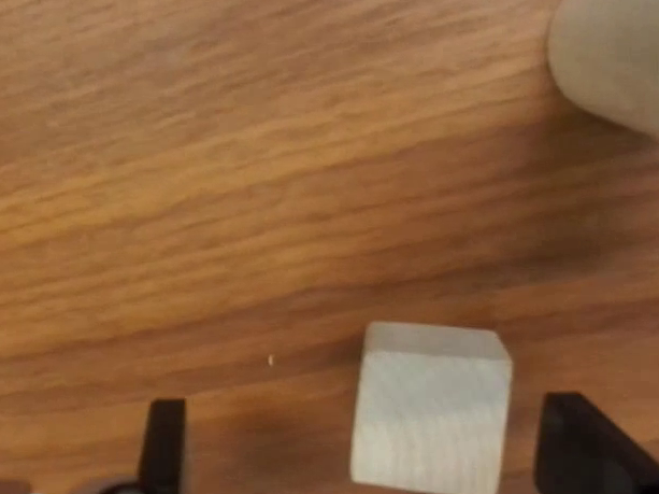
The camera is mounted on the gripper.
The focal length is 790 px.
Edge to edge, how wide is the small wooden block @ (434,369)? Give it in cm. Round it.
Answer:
3 cm
